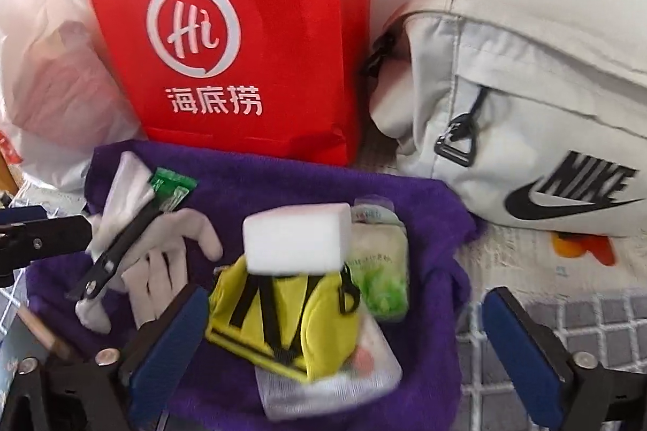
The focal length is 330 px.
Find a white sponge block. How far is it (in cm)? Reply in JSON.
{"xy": [296, 239], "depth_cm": 16.0}
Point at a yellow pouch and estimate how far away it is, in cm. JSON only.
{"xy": [246, 307], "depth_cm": 20.3}
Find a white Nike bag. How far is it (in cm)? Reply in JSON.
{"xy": [552, 128], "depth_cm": 19.8}
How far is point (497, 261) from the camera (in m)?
0.249
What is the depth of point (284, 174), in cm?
27.7
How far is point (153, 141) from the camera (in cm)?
30.1
